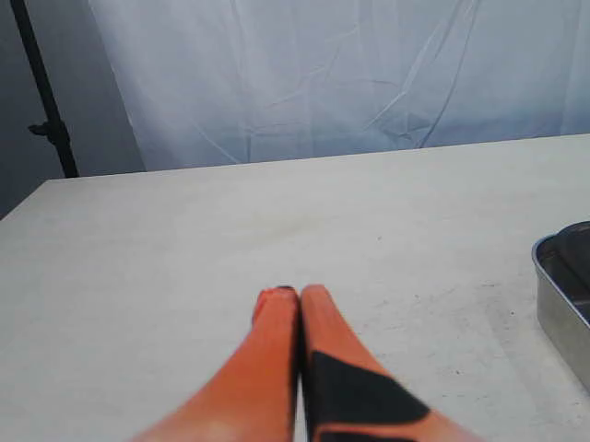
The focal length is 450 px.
**Question:** From this vantage point, how far off is the spot at pixel column 67, row 108? Use centimeters. Round it. Just the number.
**Answer:** 74

**Question:** What's the as-the-crow-flies distance from the spot at pixel column 490, row 64 to the dark stand pole @ column 41, row 92? Use centimeters. Round it. Just the number.
**Answer:** 68

**Question:** Which one is less deep in the scene, the spot at pixel column 267, row 42 or the spot at pixel column 366, row 374?
**Answer:** spot at pixel column 366, row 374

**Question:** The dark stand pole @ column 41, row 92 — depth? Use centimeters. Round it. Just the number.
**Answer:** 70

**Question:** Can you tell how far the spot at pixel column 295, row 316 is from the camera? Use centimeters. Round it. Just the number.
**Answer:** 10

